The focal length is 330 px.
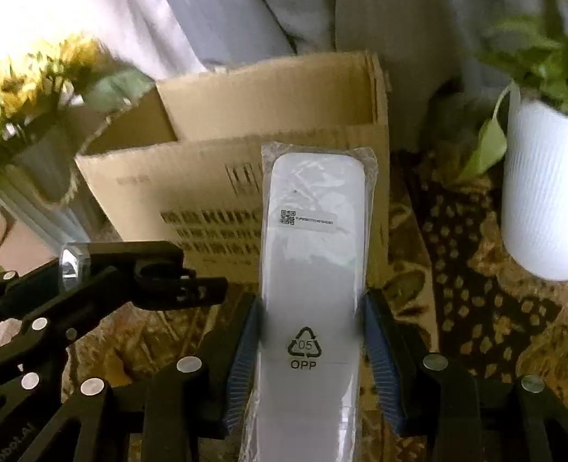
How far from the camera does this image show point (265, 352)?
0.342 ft

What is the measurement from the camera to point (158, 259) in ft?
0.485

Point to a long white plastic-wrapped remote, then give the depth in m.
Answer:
(312, 274), 0.110 m

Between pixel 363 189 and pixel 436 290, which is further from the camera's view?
pixel 436 290

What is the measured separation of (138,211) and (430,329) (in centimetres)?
24.2

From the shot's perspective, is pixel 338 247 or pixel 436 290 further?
pixel 436 290

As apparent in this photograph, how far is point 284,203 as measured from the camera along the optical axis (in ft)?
0.389

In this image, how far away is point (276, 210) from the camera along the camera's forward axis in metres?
0.118

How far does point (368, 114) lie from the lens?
0.297 meters

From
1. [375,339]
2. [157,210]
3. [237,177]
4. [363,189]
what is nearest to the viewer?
[375,339]

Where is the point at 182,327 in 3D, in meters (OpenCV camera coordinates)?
(-0.089, 0.084, 0.275)

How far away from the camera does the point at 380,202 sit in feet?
0.637

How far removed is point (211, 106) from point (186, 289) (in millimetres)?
237

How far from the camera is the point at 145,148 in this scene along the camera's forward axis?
7.78 inches

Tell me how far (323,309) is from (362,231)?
0.030 m

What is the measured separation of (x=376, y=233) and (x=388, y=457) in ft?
0.490

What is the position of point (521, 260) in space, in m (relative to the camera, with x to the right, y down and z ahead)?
(0.205, 0.029, 0.237)

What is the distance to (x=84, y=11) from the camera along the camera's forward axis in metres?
0.278
